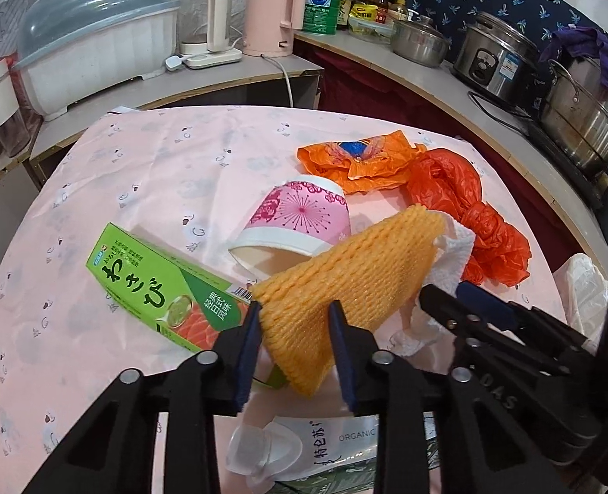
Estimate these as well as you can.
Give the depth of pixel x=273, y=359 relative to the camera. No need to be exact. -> 5 in.
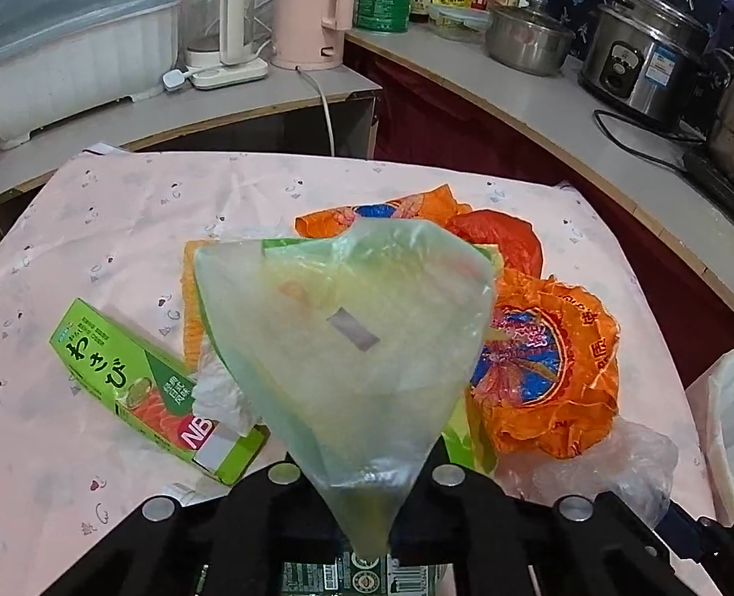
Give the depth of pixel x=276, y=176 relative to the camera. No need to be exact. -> 16 in.
